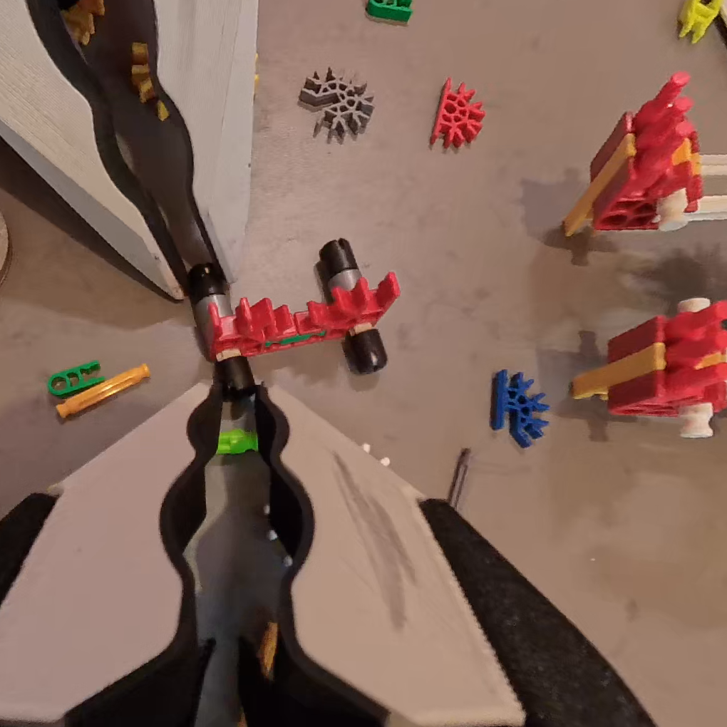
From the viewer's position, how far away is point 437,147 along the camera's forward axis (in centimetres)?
20.1

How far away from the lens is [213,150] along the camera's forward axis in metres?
0.134

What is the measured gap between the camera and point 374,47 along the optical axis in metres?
0.208

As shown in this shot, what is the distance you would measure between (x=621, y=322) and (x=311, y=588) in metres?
0.153

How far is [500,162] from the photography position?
0.677 ft

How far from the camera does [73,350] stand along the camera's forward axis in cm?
14.4

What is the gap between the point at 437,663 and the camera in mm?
68

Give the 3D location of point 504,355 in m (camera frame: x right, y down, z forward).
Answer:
(0.039, -0.001, 0.182)

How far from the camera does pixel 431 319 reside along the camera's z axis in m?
0.179

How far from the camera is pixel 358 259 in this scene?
0.179 metres

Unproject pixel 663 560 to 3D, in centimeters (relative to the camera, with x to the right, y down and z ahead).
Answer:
(8.1, 5.6, 17.3)

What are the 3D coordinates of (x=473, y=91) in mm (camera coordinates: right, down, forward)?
(31, -83, 208)

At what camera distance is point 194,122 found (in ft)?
0.429
